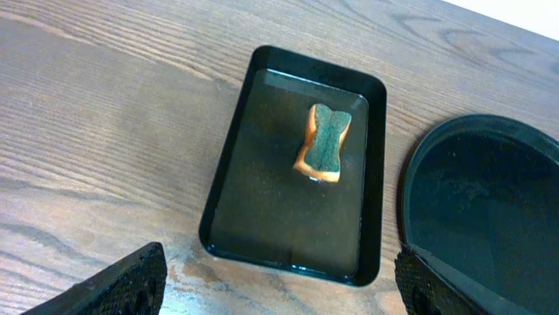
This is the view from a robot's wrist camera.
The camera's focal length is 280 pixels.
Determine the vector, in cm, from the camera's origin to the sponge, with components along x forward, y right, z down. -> (33.2, 4.1, 0.5)
